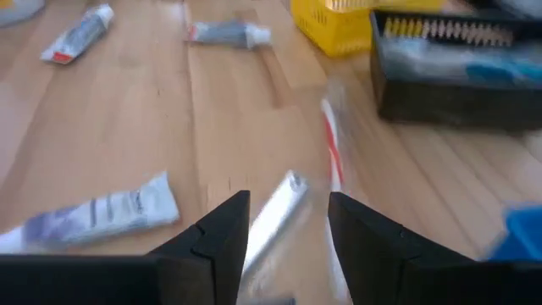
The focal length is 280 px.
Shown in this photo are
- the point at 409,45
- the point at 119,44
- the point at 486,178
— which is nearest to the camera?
the point at 486,178

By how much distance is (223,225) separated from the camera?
73mm

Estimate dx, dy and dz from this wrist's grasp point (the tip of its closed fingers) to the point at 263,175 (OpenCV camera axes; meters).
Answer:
(-0.014, -0.003, 0.092)

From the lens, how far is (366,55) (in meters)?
0.301

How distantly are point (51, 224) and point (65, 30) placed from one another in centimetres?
29.5

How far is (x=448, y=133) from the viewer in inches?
8.95

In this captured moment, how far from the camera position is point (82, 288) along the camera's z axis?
0.034 meters

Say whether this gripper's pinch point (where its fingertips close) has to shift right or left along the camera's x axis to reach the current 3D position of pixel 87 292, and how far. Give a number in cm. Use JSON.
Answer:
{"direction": "left", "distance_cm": 3.3}

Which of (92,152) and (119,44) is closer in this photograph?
(92,152)

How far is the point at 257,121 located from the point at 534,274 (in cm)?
21.1

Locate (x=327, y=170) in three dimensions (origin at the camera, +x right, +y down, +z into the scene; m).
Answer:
(0.044, 0.012, 0.204)

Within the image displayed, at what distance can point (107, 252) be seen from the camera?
166mm

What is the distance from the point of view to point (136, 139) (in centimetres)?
22.4

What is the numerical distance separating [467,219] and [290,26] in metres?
0.278

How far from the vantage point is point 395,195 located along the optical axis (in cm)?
19.1

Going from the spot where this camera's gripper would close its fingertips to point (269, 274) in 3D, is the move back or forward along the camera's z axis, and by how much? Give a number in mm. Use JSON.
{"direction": "forward", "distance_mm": 49}

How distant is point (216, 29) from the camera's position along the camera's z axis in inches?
12.25

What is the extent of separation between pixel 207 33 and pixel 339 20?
0.480 feet

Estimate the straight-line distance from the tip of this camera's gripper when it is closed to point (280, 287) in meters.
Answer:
0.072

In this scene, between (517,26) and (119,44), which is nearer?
(517,26)

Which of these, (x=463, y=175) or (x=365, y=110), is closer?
(x=463, y=175)

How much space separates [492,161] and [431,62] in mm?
91

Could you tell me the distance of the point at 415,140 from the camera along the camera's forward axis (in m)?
0.223

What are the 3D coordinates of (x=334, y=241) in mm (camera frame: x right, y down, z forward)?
(24, 31, 98)

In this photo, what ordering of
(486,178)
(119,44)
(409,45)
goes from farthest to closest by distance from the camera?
(119,44) → (409,45) → (486,178)

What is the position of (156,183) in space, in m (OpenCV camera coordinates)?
(-0.075, 0.019, 0.184)

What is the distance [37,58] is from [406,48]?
37.8 centimetres
